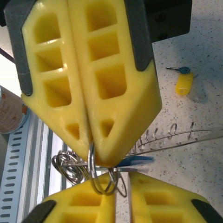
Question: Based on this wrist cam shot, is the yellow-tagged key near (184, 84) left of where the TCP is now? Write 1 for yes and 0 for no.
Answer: 0

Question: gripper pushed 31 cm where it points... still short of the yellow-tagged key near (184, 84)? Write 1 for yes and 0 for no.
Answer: 0

